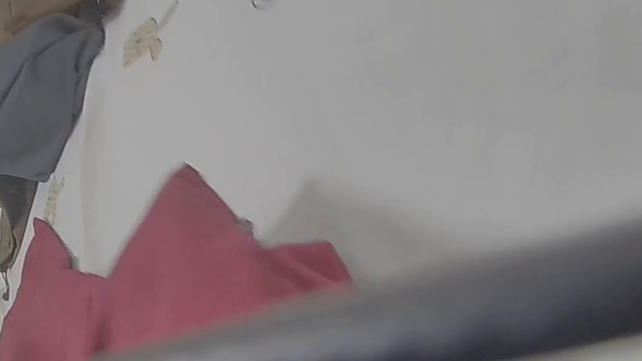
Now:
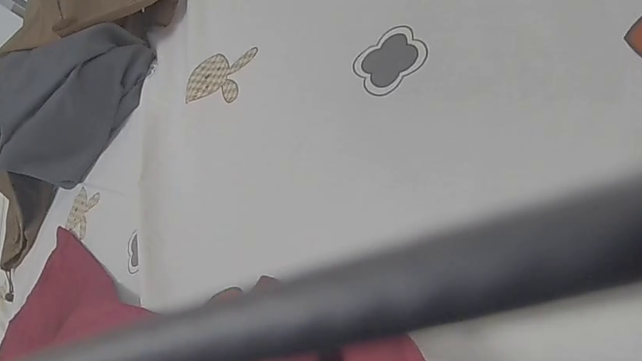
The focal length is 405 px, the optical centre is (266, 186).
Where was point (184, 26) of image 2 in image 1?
[126, 2]
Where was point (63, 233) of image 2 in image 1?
[38, 223]
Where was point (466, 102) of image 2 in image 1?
out of view
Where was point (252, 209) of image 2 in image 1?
[165, 154]
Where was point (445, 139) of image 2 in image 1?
[321, 29]
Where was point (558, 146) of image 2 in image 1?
out of view
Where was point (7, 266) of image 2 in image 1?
[3, 267]
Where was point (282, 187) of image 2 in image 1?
[188, 125]
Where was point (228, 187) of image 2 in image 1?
[149, 139]
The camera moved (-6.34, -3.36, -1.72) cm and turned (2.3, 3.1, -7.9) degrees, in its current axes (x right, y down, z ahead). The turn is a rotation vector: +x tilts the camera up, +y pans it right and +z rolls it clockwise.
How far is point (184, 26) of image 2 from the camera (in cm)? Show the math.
Same point in image 1: (126, 2)
Lens distortion: too large to triangulate
Depth ~ 47.6 cm
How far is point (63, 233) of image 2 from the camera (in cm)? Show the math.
Same point in image 1: (38, 223)
Lens distortion: too large to triangulate
Depth ~ 45.7 cm
